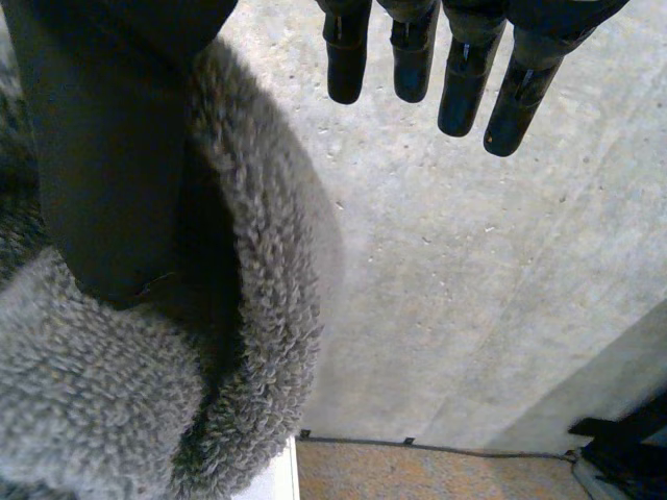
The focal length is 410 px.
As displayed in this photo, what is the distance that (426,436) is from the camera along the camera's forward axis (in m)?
1.014

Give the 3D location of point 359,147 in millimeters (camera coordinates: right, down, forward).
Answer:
(42, -144, 598)

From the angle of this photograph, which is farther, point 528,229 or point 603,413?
point 603,413

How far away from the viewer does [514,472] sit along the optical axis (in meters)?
1.177

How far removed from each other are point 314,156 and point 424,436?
776 millimetres

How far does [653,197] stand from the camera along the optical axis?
0.721 m

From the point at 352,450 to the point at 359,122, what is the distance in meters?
0.821

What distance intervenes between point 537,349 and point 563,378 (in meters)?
0.150

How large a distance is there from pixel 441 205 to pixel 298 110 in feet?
0.902

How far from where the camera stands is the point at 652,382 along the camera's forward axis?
1023mm

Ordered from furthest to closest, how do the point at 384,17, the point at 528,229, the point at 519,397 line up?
the point at 519,397, the point at 528,229, the point at 384,17

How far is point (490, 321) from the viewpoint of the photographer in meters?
0.823

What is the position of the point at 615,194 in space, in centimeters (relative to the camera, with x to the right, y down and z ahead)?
(49.5, -9.1, 70.5)

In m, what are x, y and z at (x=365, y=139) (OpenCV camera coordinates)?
(0.051, -0.155, 0.593)

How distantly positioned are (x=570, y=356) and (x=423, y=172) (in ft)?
2.015

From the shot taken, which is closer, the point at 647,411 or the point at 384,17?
the point at 384,17

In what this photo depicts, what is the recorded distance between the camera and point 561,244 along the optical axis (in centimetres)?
74.5

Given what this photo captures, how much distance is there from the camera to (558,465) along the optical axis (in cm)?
126.4

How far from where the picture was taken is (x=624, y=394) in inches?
40.70

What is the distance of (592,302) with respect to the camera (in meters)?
0.837

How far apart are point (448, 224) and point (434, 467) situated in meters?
0.742

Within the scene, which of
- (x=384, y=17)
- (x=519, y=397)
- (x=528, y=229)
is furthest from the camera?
(x=519, y=397)

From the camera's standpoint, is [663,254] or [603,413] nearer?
[663,254]
